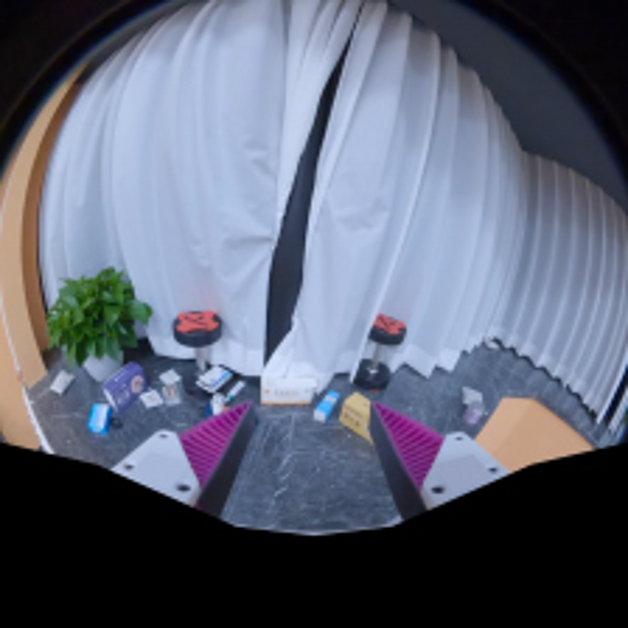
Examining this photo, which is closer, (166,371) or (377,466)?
(377,466)

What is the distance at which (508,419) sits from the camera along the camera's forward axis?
0.753m

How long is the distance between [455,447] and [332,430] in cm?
71.0

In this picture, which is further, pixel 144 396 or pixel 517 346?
pixel 517 346

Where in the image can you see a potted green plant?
[102,315]

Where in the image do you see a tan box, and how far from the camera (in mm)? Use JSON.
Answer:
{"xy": [357, 413], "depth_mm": 696}

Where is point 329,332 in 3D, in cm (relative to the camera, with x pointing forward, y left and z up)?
(74.2, -4.6, -5.8)

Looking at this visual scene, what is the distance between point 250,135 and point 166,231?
343 millimetres

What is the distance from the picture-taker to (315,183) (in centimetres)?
58.6

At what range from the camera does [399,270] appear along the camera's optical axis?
85.8 cm

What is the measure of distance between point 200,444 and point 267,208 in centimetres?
58.2

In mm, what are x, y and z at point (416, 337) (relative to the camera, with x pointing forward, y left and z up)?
(1022, -453, -109)

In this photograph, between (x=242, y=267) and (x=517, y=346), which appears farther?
(x=517, y=346)

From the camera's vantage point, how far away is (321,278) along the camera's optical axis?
686 millimetres

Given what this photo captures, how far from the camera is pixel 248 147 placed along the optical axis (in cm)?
46.2

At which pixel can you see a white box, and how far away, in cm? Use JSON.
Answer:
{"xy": [217, 379], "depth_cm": 74.4}

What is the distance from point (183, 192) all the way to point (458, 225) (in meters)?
0.915

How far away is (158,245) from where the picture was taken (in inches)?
23.11

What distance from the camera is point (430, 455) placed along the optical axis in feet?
0.283

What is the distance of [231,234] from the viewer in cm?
55.0
